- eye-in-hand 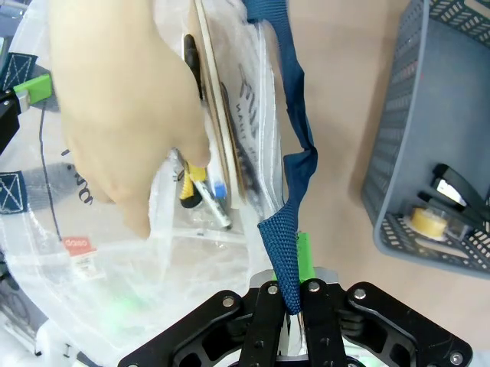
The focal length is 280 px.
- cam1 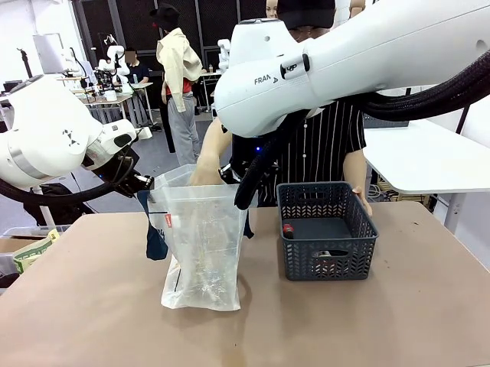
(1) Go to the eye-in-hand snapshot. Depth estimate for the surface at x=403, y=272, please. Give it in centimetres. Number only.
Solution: 33.4
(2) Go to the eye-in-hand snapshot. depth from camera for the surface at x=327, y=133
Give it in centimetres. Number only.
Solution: 32.5
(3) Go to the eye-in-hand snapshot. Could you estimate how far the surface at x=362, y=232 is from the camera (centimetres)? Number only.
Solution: 33.8
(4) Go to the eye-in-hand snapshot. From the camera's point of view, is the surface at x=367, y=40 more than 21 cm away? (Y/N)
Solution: Y.
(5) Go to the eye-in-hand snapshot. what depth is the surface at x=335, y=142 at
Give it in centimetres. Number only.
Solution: 32.5
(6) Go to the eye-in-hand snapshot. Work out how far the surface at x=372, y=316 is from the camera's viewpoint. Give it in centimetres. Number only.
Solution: 8.5
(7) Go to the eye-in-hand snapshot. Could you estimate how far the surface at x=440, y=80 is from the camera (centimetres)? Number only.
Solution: 27.5
